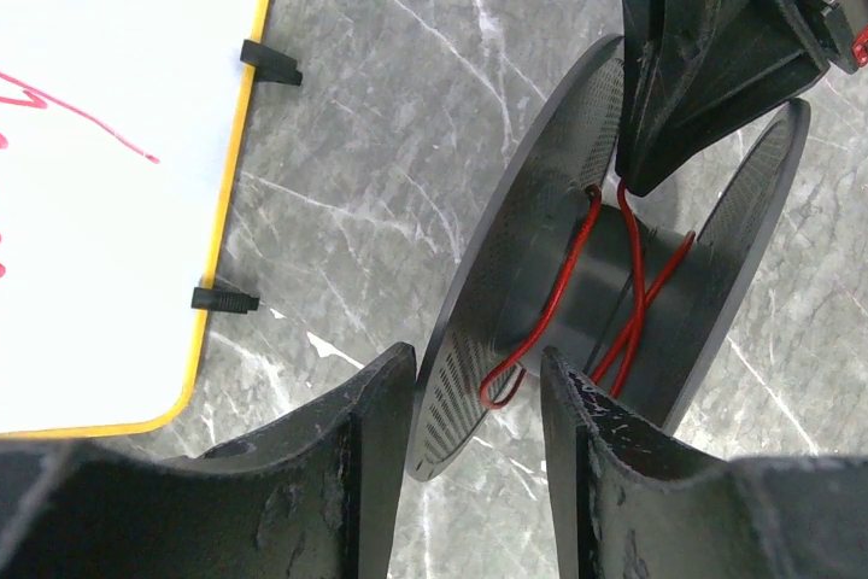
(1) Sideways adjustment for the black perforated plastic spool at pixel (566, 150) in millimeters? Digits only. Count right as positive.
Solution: +27
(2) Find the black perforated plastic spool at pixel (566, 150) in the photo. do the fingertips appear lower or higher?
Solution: lower
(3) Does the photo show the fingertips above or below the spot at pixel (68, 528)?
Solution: above
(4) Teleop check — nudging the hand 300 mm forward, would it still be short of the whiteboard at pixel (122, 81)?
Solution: no
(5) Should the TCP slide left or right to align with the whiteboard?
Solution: left
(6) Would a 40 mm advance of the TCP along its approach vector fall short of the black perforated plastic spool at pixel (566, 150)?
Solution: yes
